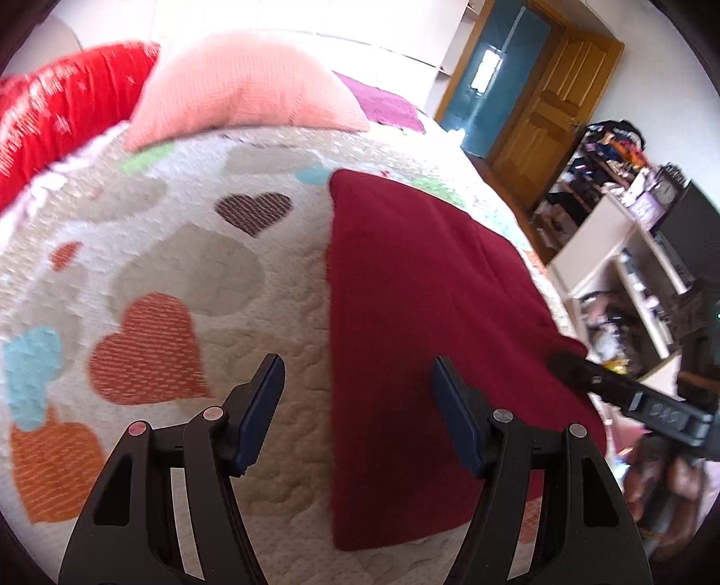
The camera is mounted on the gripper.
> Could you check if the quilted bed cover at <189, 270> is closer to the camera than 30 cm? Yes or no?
Yes
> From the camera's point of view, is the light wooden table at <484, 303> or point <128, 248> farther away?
Not in frame
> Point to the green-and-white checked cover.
No green-and-white checked cover in view
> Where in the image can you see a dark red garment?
<428, 324>
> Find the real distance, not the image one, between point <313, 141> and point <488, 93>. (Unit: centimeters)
Around 300.2 cm
